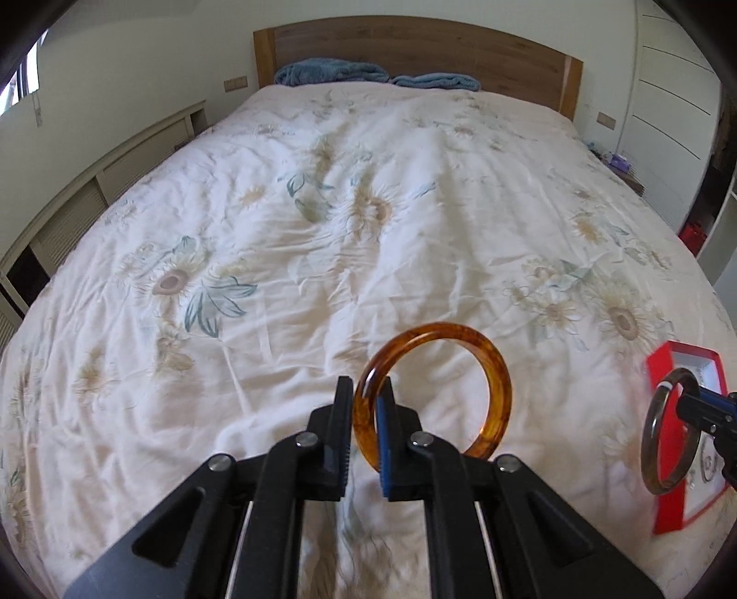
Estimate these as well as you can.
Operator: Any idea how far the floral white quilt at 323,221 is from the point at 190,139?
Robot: Roughly 67.4 in
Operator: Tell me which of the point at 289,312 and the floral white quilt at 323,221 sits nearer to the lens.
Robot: The point at 289,312
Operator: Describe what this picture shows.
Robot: A bed with a pale floral quilt and a wooden headboard is seen from its foot, with a black gripper holding an amber-brown ring in front and another gripper at the right edge by a dark ring and a red and white box.
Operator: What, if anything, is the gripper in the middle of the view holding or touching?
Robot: It is holding a shiny amber-brown ring that looks like a bangle.
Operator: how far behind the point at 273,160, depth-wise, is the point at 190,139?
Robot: Roughly 31.7 in
